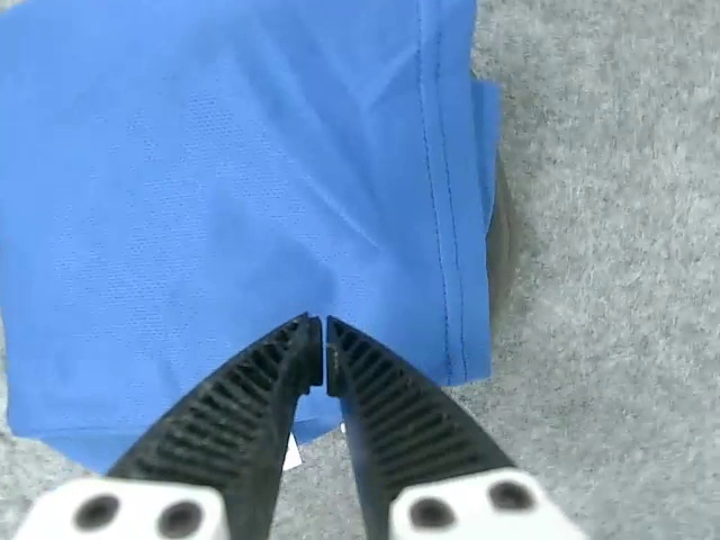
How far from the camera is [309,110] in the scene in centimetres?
16.0

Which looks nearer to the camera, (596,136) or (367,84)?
(367,84)

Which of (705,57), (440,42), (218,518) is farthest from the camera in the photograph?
(705,57)

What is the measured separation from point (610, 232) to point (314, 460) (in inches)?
6.87

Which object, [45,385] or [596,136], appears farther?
[596,136]

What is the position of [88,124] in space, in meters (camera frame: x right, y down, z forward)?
(-0.087, -0.045, 0.168)

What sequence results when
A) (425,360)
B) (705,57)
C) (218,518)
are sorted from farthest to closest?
(705,57), (425,360), (218,518)

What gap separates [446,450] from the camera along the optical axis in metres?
0.09

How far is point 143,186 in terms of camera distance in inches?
6.72

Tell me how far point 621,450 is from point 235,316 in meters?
0.21

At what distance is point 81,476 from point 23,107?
0.554 ft

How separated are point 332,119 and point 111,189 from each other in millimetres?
78

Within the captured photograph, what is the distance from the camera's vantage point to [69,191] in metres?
0.17

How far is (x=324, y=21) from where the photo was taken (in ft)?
0.51

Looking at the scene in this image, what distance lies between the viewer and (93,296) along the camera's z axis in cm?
17.5

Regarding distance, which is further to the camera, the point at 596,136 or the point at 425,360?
the point at 596,136

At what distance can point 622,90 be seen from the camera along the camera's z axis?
0.23 metres

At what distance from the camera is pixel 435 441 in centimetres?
9.1

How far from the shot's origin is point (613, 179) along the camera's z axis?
0.760 ft

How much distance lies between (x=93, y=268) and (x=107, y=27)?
7.7 centimetres

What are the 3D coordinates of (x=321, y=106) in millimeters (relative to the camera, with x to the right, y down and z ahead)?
(-10, -49, 160)

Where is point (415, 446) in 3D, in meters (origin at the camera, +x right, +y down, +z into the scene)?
(0.011, 0.032, 0.090)

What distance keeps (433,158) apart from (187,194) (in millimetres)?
81
